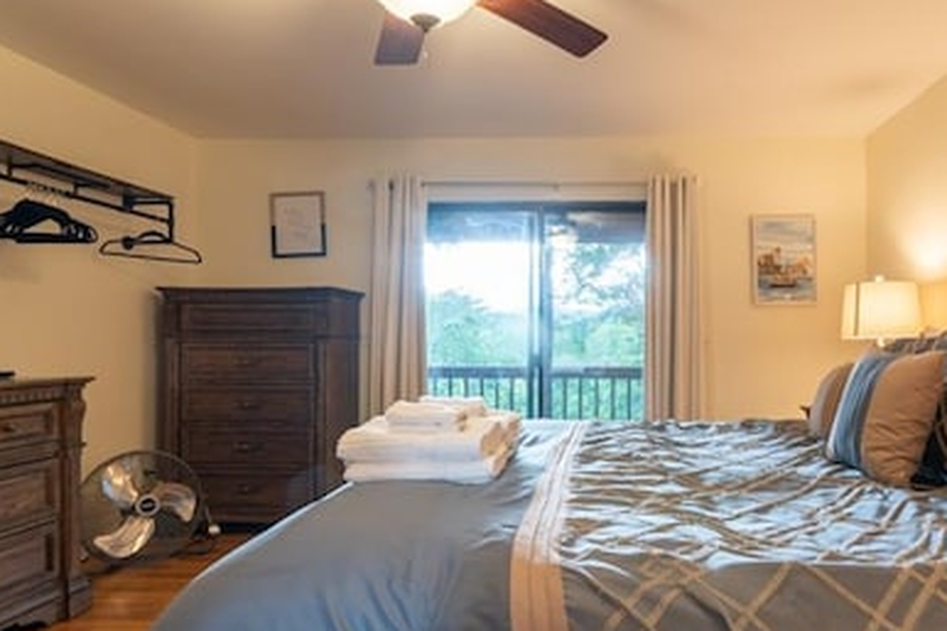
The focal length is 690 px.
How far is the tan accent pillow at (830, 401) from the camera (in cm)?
228.3
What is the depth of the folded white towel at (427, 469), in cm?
154.7
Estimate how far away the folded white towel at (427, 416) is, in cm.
166.0
